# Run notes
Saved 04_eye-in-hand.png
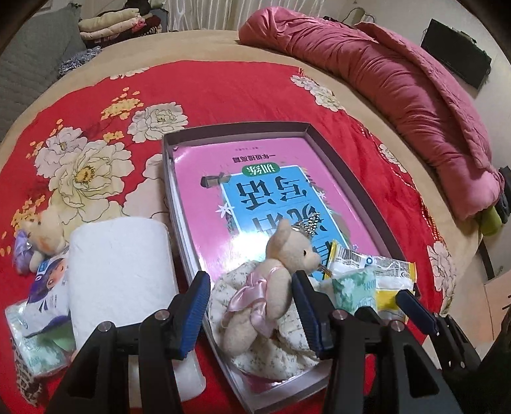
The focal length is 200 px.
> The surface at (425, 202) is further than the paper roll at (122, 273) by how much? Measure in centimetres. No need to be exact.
22
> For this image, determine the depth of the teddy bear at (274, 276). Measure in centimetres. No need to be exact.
12
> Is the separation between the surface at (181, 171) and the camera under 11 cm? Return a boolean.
False
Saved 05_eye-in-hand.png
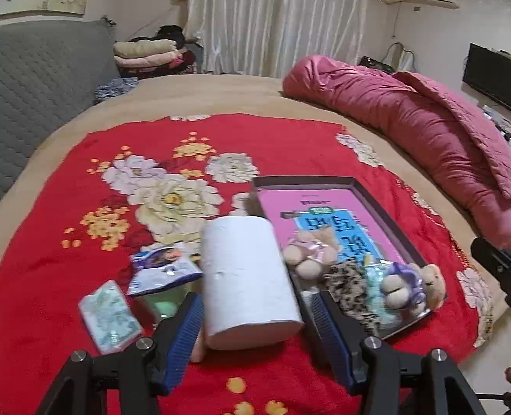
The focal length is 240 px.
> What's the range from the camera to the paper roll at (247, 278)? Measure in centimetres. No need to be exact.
20
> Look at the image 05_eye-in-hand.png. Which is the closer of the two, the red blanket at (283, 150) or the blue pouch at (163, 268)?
blue pouch
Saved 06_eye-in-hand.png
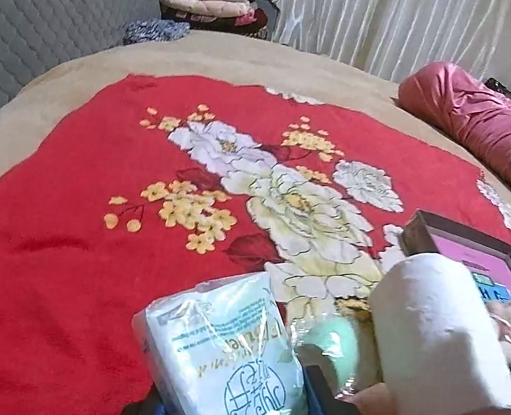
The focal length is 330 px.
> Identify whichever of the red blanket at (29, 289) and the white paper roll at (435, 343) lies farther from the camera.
red blanket
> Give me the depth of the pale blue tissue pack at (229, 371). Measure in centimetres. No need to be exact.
9
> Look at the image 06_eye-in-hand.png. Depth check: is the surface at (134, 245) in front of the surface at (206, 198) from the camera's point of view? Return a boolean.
True
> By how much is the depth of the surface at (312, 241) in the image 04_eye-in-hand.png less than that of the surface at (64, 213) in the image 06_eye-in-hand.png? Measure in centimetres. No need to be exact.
6
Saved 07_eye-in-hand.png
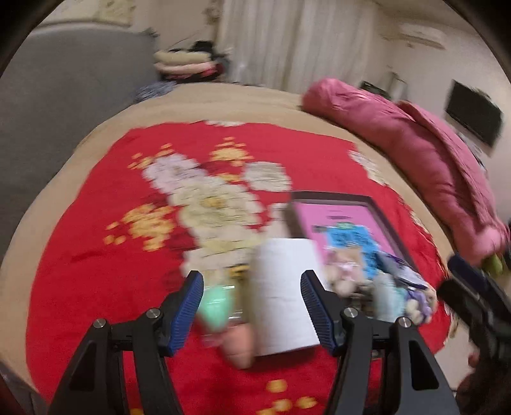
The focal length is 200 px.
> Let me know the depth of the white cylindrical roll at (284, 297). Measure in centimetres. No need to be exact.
18
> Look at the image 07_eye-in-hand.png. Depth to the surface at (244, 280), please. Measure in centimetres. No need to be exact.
26
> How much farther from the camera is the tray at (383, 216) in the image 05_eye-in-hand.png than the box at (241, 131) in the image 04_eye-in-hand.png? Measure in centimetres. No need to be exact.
12
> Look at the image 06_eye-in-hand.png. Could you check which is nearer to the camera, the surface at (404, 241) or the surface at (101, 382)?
surface at (101, 382)
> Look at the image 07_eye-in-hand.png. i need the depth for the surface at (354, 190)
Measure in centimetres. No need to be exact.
47
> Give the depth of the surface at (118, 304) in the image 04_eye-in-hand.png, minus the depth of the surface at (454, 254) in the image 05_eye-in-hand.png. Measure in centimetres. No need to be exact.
-28
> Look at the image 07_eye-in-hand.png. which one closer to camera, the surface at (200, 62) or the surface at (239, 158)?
surface at (239, 158)
